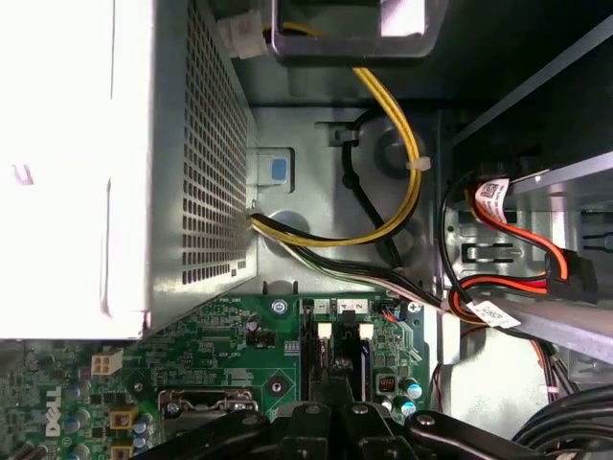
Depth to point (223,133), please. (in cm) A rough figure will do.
13 centimeters

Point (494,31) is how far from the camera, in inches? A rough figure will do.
5 inches

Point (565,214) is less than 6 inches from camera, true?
no

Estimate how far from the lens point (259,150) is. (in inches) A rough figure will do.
9 inches

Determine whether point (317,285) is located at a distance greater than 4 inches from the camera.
yes

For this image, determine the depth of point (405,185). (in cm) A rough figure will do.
22 centimeters

